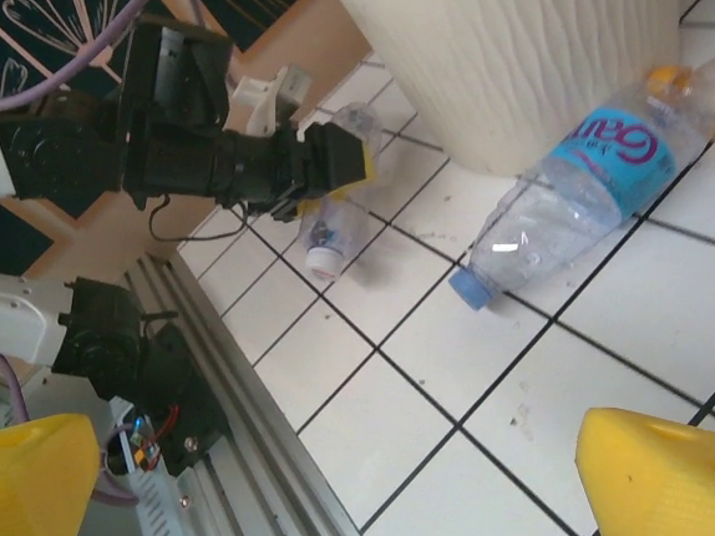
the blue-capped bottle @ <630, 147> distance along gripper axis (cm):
24.5
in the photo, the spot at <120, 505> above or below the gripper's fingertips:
below
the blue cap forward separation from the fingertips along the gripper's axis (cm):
23.8
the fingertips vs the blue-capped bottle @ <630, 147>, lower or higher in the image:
lower
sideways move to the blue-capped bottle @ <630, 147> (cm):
right 19.4
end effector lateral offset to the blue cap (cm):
right 9.7
